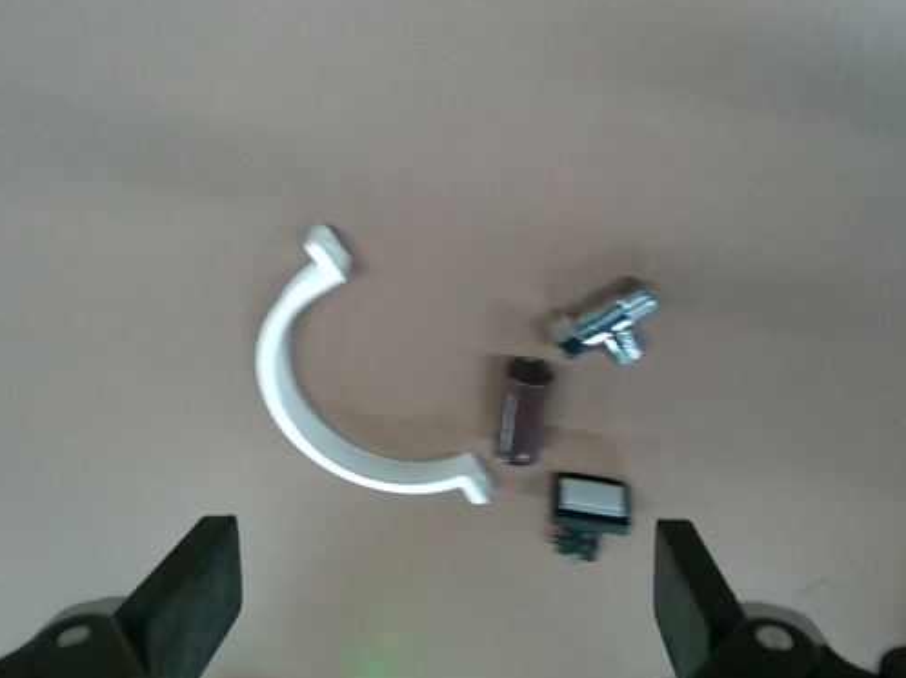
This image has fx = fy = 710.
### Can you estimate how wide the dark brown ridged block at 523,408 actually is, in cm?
It's about 2.6 centimeters across.

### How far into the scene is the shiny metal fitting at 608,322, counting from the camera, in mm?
Looks like 392 millimeters.

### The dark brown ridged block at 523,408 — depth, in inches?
About 16.2 inches.

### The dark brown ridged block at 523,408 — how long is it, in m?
Estimated 0.065 meters.

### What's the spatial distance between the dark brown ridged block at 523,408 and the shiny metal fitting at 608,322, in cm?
Roughly 7.2 centimeters.

